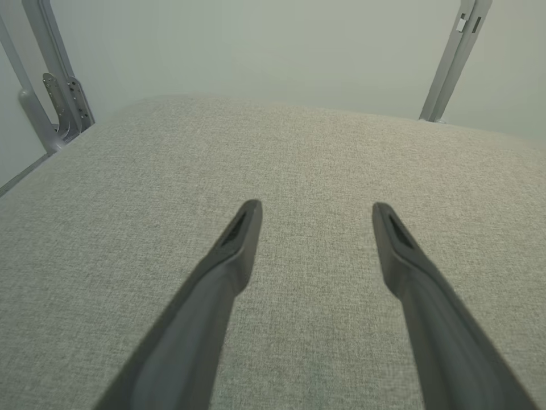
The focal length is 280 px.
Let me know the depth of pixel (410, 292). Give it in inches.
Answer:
2.8
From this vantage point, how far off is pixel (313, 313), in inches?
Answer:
7.2
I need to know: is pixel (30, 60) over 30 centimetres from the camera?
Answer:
yes
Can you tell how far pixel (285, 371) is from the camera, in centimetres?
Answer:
16.2
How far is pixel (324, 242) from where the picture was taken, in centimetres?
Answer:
22.0
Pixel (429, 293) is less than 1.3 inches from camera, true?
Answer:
no
